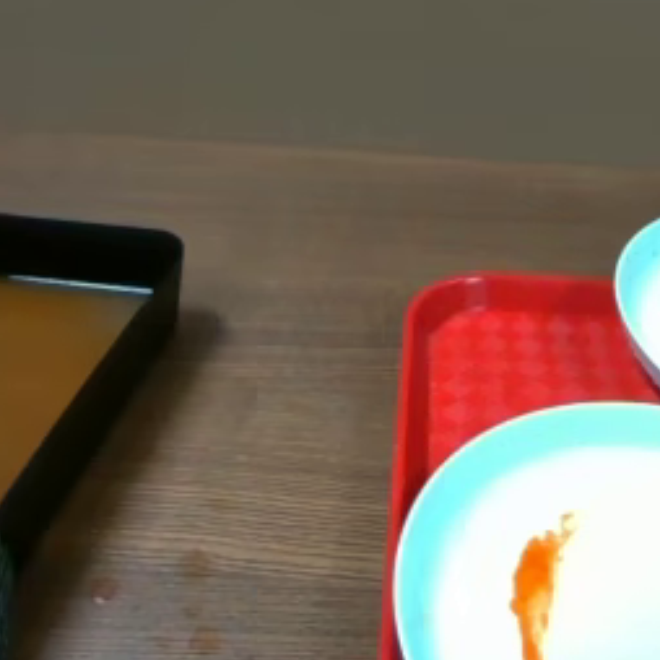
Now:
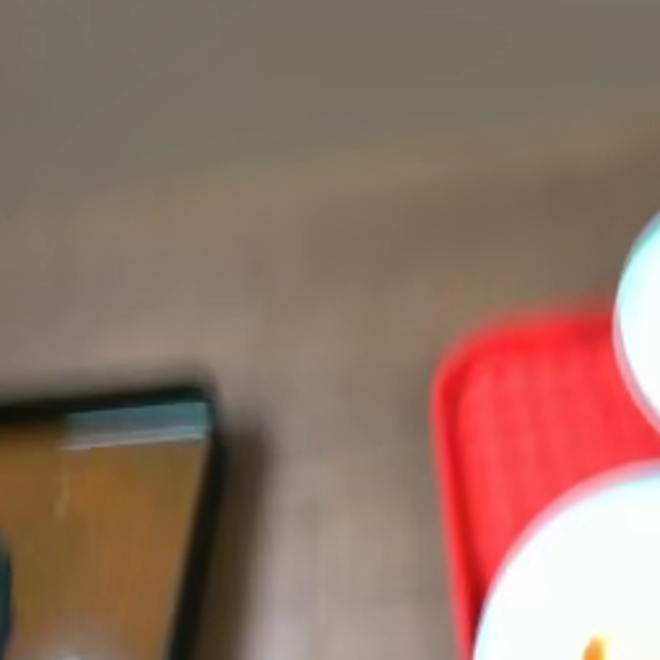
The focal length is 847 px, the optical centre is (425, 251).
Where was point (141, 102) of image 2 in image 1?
[179, 34]
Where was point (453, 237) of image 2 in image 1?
[452, 215]
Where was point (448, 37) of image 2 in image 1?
[487, 39]
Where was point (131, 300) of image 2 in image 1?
[110, 201]
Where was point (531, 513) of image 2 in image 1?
[494, 420]
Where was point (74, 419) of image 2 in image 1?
[22, 270]
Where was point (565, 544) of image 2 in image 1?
[528, 442]
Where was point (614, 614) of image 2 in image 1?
[572, 519]
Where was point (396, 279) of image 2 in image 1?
[388, 232]
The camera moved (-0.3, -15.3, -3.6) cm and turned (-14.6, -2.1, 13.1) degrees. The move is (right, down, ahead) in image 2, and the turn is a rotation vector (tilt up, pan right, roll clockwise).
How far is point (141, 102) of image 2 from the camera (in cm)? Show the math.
Same point in image 1: (179, 34)
Lens distortion: small
With the camera's turn undone = (179, 34) rotated by (14.6, 2.1, -13.1) degrees = (118, -145)
Shift in y = -145 - 102 = -247 px
Pixels from centre = -145 - 251 = -396 px
Depth = (focal length × move down - pixels from centre × move ahead) / shift = (847 × (-15.3) - (-396) × (-3.6)) / (-247) = (-12959.1 - 1425.6) / (-247) = -14384.7 / (-247) = 58.2 cm
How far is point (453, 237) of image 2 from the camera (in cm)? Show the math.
Same point in image 1: (452, 215)
Lens distortion: small
With the camera's turn undone = (452, 215) rotated by (14.6, 2.1, -13.1) degrees = (450, -16)
Shift in y = -16 - 237 = -253 px
Pixels from centre = -16 - 251 = -267 px
Depth = (focal length × move down - pixels from centre × move ahead) / shift = (847 × (-15.3) - (-267) × (-3.6)) / (-253) = (-12959.1 - 961.2) / (-253) = -13920.3 / (-253) = 55.0 cm
